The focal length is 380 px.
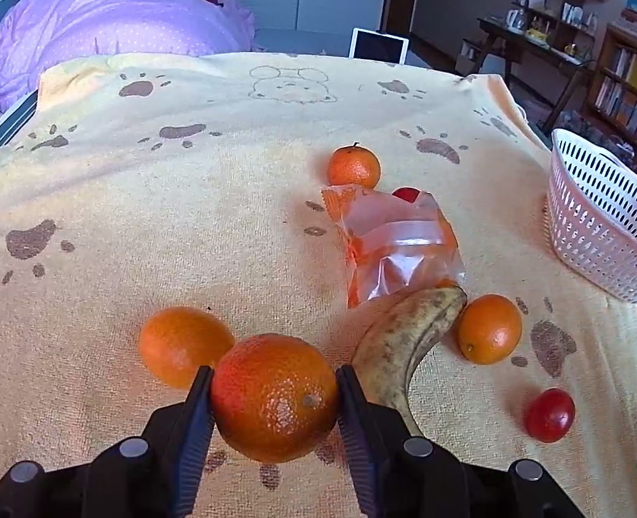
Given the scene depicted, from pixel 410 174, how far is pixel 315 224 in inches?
4.38

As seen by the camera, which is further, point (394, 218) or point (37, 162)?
point (37, 162)

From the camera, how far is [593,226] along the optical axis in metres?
0.221

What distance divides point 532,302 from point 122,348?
10.51 inches

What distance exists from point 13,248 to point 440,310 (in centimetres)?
27.9

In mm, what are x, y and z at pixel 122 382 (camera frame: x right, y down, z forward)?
(-95, 60, 161)

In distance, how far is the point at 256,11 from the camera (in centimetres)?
307.5

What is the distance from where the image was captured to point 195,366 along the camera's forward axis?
0.147 meters

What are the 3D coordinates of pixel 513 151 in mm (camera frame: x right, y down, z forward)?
(233, -128, 394)

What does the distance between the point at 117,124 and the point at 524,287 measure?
387mm

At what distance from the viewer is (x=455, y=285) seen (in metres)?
0.215

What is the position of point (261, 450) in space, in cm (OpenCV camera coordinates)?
(-1.4, 5.1, 9.2)

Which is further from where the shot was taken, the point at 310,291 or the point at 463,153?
the point at 463,153

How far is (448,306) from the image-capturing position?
7.68 inches

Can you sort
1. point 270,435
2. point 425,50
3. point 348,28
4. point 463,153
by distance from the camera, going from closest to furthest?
point 270,435, point 463,153, point 348,28, point 425,50

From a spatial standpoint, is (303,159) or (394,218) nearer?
(394,218)

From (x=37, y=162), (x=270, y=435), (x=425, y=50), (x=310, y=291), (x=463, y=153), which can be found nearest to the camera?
(x=270, y=435)

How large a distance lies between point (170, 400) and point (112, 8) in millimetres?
1132

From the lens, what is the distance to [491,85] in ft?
1.649

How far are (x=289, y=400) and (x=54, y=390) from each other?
13.8cm

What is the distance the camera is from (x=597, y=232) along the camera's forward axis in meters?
0.221

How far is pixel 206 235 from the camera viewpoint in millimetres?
236

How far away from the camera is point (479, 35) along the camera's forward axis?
3.128 m
